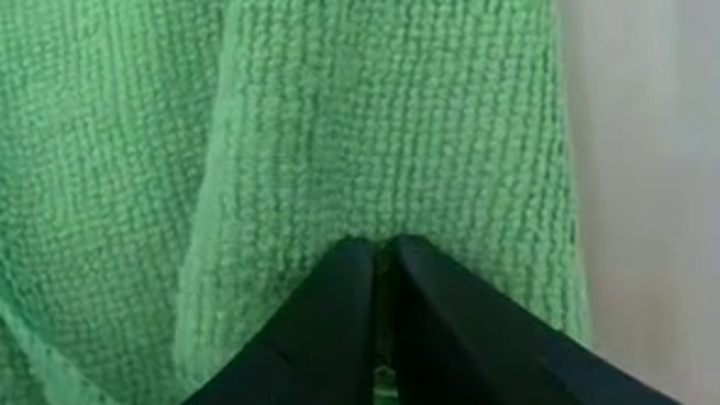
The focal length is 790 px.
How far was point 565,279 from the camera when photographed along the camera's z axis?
0.368ft

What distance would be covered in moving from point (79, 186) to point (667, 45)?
3.74 inches

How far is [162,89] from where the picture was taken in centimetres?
12.4

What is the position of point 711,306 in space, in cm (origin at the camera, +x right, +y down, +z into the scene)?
(5.0, 1.5, 11.9)

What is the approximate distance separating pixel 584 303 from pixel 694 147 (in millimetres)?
30

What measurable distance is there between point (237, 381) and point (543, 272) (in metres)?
0.06

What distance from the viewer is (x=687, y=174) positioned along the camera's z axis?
12.1 cm

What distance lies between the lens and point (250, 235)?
0.11m

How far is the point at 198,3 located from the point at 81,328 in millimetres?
55

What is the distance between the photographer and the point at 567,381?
67mm

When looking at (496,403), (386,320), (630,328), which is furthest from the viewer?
(630,328)

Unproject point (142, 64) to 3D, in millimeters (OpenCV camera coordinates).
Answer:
(-35, -22, 125)

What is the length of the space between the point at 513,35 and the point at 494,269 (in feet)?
0.11

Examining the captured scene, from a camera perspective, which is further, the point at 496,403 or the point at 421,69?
the point at 421,69

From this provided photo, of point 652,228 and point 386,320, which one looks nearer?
point 386,320

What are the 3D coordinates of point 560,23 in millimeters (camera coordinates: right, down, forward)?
(31, -28, 125)

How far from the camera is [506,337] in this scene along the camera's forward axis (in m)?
0.08

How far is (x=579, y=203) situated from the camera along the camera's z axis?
0.12 metres

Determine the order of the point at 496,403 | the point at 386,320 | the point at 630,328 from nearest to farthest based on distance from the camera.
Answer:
the point at 496,403
the point at 386,320
the point at 630,328

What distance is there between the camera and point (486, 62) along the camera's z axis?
11.4 centimetres

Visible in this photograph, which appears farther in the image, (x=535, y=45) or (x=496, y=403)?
(x=535, y=45)

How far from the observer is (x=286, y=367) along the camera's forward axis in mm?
69

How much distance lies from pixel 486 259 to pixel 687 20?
50 millimetres
